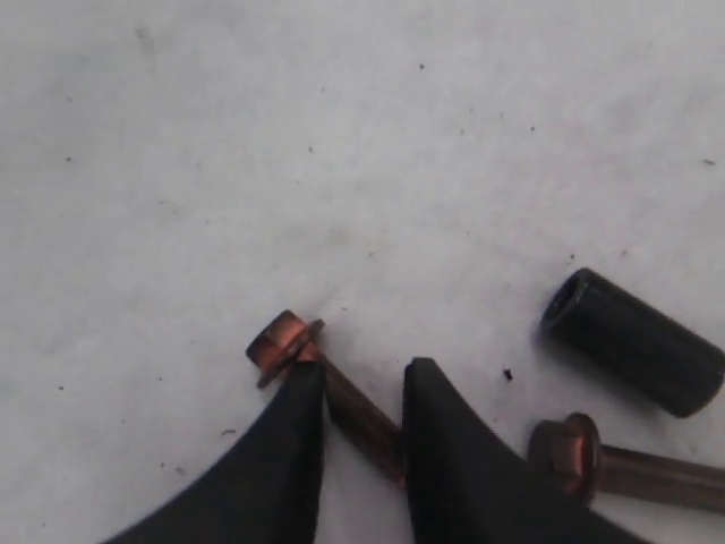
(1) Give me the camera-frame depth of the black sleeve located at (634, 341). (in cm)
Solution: 11.3 cm.
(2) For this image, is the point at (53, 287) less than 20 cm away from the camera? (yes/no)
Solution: Yes.
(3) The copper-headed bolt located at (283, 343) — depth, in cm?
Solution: 11.9 cm.
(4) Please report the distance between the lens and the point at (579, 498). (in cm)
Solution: 11.2 cm.
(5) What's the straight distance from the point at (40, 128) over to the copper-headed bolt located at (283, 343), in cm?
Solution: 8.1 cm.
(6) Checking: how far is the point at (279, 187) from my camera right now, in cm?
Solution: 13.2 cm.
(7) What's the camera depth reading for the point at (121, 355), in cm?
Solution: 13.1 cm.
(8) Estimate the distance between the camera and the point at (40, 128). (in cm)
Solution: 13.6 cm.
